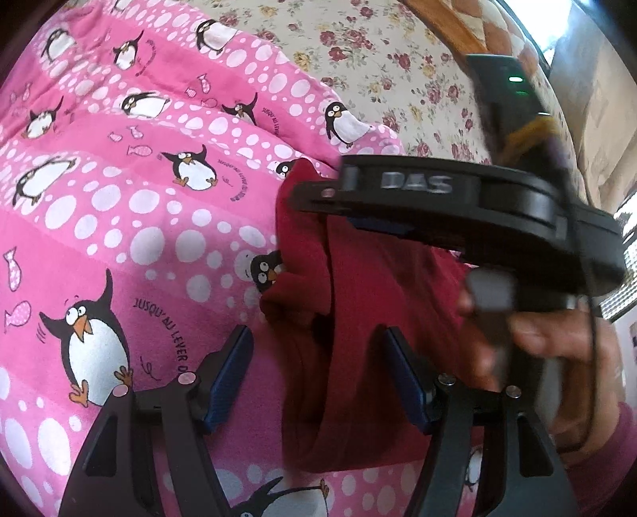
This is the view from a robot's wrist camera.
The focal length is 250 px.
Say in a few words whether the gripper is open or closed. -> The gripper is open.
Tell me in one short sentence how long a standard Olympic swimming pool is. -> A standard Olympic swimming pool is 50 metres long.
need distance the pink penguin-print blanket located at [120, 223] to the dark red garment located at [358, 318]
I need it in m. Number only. -> 0.139
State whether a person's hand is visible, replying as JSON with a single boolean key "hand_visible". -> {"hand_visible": true}
How long would a straight line from the point at [162, 304] to the point at [158, 160] be? I need it in m. Number only. -> 0.111
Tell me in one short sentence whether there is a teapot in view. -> No, there is no teapot in view.
Work out whether the dark red garment located at [358, 318] or the point at [354, 80] is the more distant one. -> point at [354, 80]
